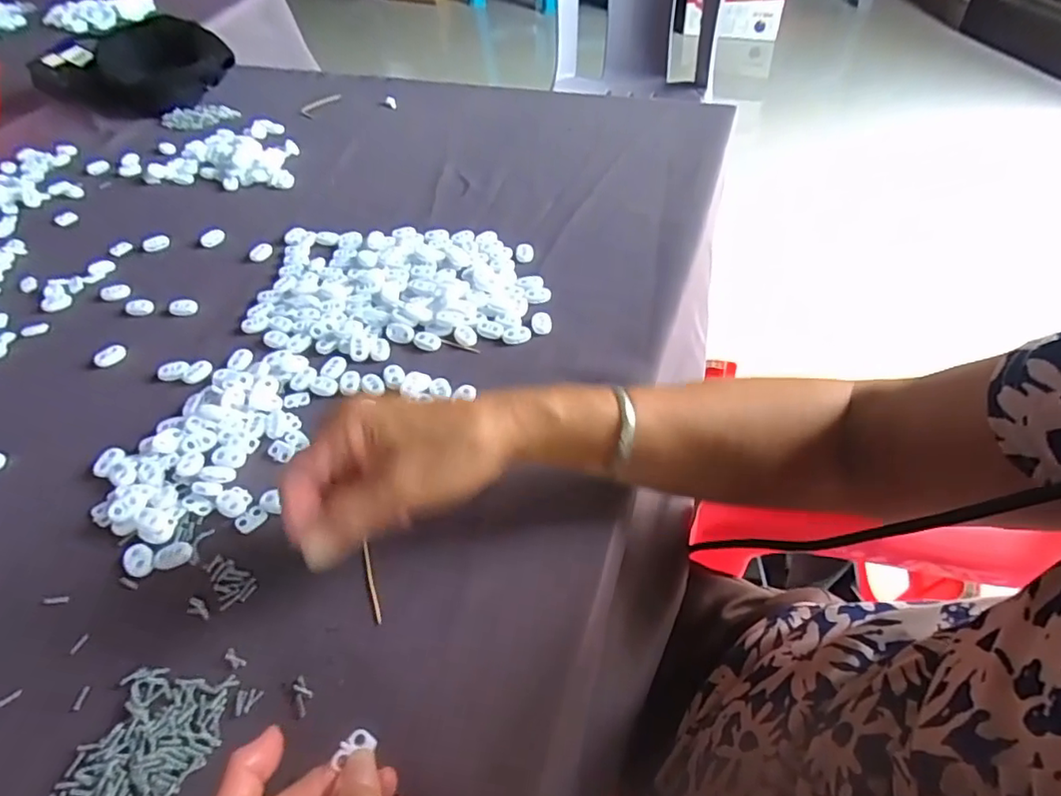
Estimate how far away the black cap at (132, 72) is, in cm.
79.9
